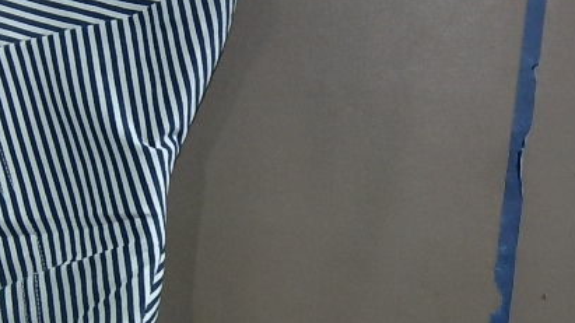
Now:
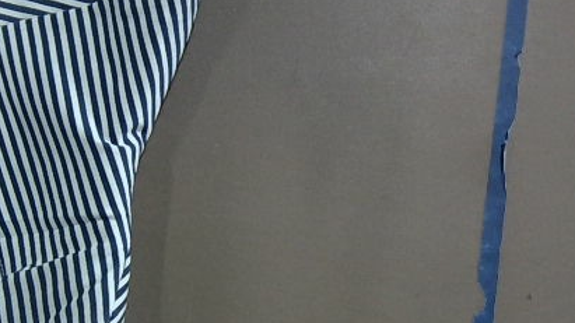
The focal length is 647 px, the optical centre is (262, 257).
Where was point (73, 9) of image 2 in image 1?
[114, 20]
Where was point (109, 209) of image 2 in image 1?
[146, 207]
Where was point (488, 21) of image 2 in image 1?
[507, 35]
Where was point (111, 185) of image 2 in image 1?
[148, 185]
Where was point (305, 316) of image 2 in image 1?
[329, 312]
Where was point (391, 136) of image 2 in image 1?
[413, 142]
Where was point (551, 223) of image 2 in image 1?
[566, 226]
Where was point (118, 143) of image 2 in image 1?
[155, 146]
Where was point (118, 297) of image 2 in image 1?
[153, 290]
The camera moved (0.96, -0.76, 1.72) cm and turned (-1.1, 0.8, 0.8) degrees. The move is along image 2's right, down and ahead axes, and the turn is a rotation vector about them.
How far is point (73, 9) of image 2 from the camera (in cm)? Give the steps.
Match in image 1: (114, 20)
Lens distortion: small
Without the rotation = (114, 20) rotated by (1.1, -0.8, -0.8) degrees = (100, 7)
Parallax in x = 100 - 73 = 27 px
Pixels from centre = 100 - 262 = -162 px
Depth = (focal length × move right - pixels from centre × move ahead) / parallax = (647 × 0.96 - (-162) × 1.72) / 27 = (621.12 - (-278.64)) / 27 = 899.76 / 27 = 33.3 cm
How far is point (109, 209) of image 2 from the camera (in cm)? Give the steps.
Match in image 1: (146, 207)
Lens distortion: small
Without the rotation = (146, 207) rotated by (1.1, -0.8, -0.8) degrees = (136, 196)
Parallax in x = 136 - 109 = 27 px
Pixels from centre = 136 - 262 = -126 px
Depth = (focal length × move right - pixels from centre × move ahead) / parallax = (647 × 0.96 - (-126) × 1.72) / 27 = (621.12 - (-216.72)) / 27 = 837.84 / 27 = 31.0 cm
